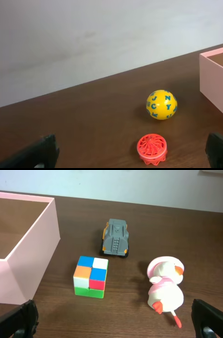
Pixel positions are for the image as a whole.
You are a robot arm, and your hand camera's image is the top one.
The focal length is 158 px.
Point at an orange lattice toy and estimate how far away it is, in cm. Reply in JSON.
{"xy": [152, 148], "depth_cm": 26.6}
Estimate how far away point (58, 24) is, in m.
0.526
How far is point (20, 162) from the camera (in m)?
0.065
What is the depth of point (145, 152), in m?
0.264
